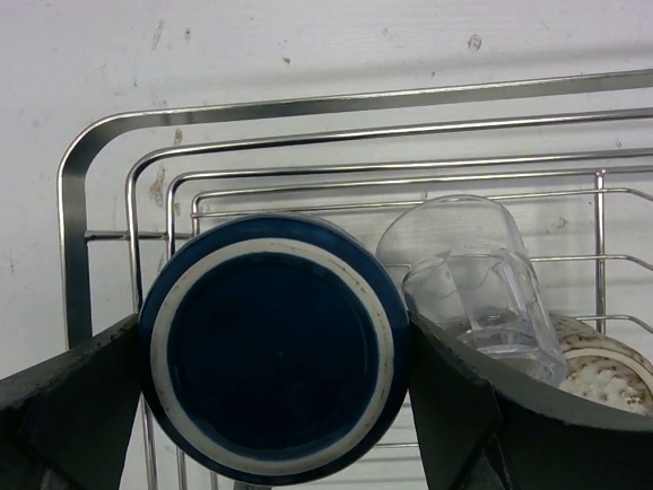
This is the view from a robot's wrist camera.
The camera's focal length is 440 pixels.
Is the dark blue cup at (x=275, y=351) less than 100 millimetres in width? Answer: Yes
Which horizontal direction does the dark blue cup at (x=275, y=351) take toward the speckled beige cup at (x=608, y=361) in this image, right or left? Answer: Right
